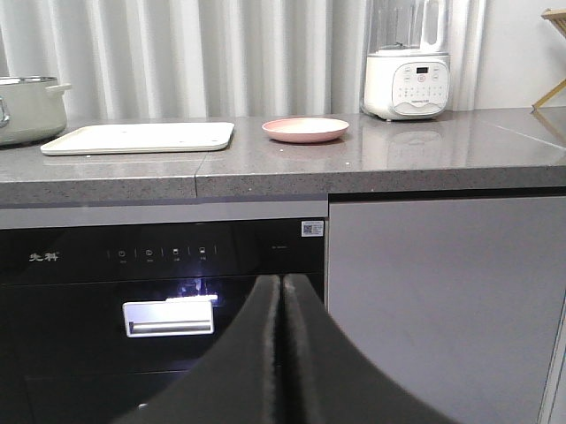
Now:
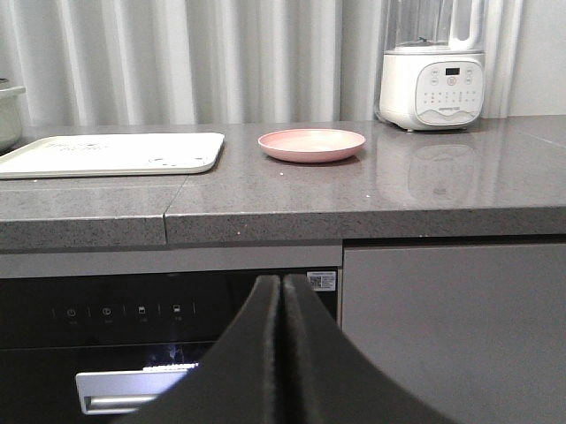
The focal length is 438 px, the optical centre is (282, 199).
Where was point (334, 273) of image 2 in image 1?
[322, 222]
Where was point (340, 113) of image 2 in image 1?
[331, 108]
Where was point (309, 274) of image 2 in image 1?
[302, 223]
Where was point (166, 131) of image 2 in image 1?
[184, 121]
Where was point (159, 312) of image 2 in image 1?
[189, 253]
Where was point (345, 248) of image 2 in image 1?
[330, 203]
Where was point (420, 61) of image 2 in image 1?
[396, 62]
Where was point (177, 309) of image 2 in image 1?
[202, 251]
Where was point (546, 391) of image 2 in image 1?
[490, 319]
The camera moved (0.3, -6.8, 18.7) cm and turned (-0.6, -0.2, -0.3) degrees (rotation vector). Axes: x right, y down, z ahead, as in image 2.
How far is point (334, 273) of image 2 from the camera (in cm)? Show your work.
Match in image 1: (322, 222)
Lens distortion: small
Corrected for the turn = (322, 222) rotated by (0.6, 0.2, 0.3) degrees = (323, 218)
Shift in y = 218 - 273 = -55 px
Pixels from centre = 218 - 199 = 19 px
Depth = (focal length * move down - pixels from centre * move ahead) / shift = (438 * (-6.8) - 19 * 18.7) / (-55) = (-2978.4 - 355.3) / (-55) = -3333.7 / (-55) = 60.6 cm
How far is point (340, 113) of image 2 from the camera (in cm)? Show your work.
Match in image 1: (331, 108)
Lens distortion: small
Corrected for the turn = (331, 108) rotated by (0.6, 0.2, 0.3) degrees = (333, 103)
Shift in y = 103 - 113 = -10 px
Pixels from centre = 103 - 199 = -96 px
Depth = (focal length * move down - pixels from centre * move ahead) / shift = (438 * (-6.8) - (-96) * 18.7) / (-10) = (-2978.4 - (-1795.2)) / (-10) = -1183.2 / (-10) = 118.3 cm
